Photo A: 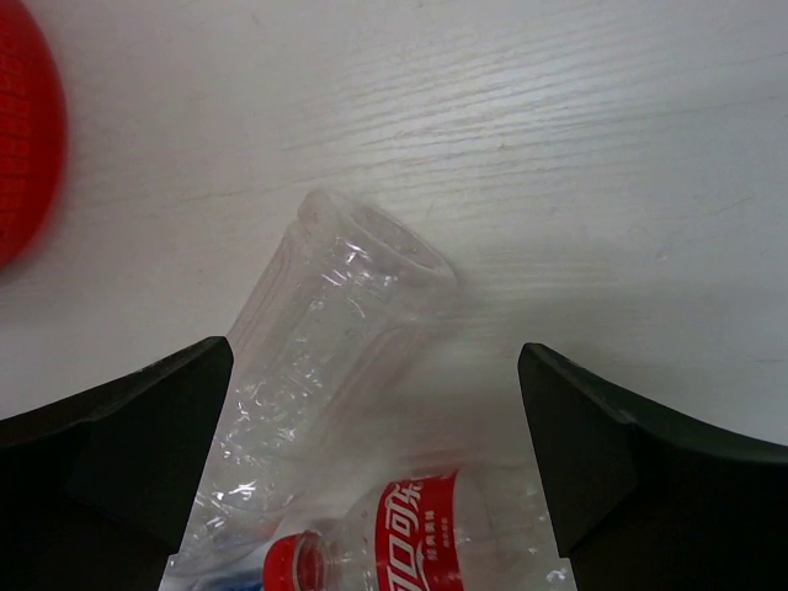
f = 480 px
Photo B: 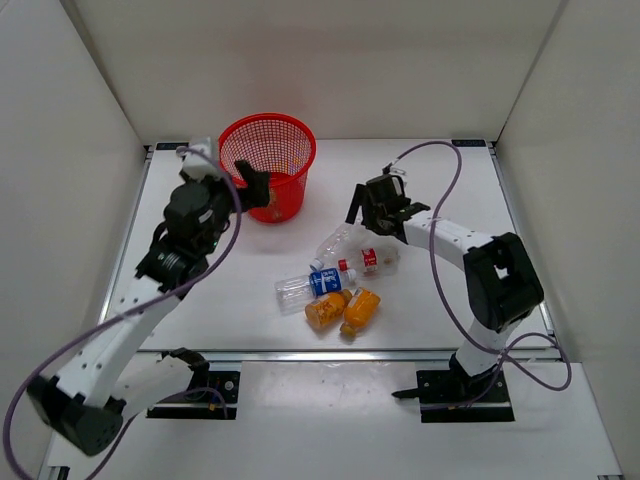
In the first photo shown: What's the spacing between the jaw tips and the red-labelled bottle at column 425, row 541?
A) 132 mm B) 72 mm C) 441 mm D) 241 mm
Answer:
B)
